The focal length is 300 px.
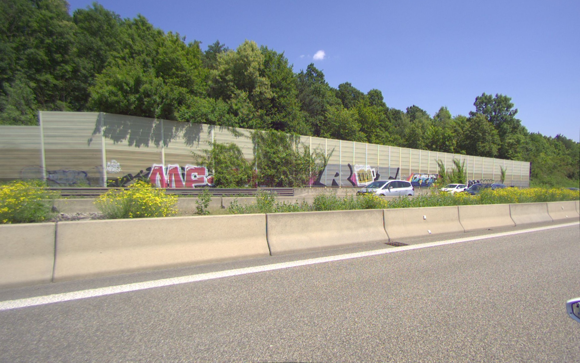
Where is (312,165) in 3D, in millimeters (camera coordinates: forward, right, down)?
(30965, 2099, -1875)

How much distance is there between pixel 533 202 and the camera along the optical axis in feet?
42.8

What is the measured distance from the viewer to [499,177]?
54.0m

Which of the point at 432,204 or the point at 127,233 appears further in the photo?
the point at 432,204

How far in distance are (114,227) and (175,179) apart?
20.7 m

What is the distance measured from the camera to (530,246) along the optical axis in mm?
7514

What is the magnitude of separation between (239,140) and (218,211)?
2104 cm

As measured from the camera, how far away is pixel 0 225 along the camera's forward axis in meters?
4.16

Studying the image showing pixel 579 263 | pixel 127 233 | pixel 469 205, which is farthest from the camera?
pixel 469 205

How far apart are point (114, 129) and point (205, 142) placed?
673cm

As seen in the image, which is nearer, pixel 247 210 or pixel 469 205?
pixel 247 210

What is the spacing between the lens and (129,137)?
2265 centimetres

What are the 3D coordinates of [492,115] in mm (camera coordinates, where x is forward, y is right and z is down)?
(57830, 38917, -12758)

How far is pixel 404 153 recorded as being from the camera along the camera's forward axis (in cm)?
3879

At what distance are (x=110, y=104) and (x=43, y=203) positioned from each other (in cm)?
2008

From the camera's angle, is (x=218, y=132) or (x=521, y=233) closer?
(x=521, y=233)

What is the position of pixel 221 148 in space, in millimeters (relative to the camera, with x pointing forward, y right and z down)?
(26068, -6178, -3009)

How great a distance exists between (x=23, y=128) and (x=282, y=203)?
920 inches

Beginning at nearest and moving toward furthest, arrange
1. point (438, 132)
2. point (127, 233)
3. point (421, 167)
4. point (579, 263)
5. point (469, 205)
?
1. point (127, 233)
2. point (579, 263)
3. point (469, 205)
4. point (421, 167)
5. point (438, 132)

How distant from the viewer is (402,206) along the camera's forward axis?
8537 millimetres

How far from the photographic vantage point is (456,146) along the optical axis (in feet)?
197

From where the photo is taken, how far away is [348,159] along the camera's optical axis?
33.6 meters

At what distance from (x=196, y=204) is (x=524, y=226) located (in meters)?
11.5
